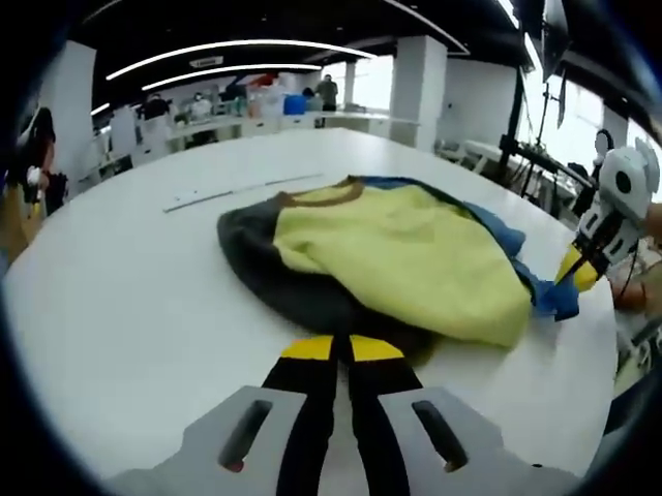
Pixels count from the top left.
### Answer this for the image: the point at column 311, row 271 closer to the camera than the point at column 264, row 109? Answer yes or no.
Yes

### Camera-to-point at column 366, row 97 range? I need it in cm. Say it as you would aloud.
Four hundred thirty-four centimetres

### Do you think the point at column 410, row 279 or the point at column 431, row 405 is closer to the camera?
The point at column 431, row 405

### From the camera's point of view, how much farther is the point at column 238, row 197 than the point at column 272, row 379? I need it in cm. Say it as you would aloud.
Twenty-three centimetres

### How far apart are the point at column 311, row 271 and the point at column 410, row 279 in real space, point to point? I need it in cm. Say it as you would aloud.
Seven centimetres

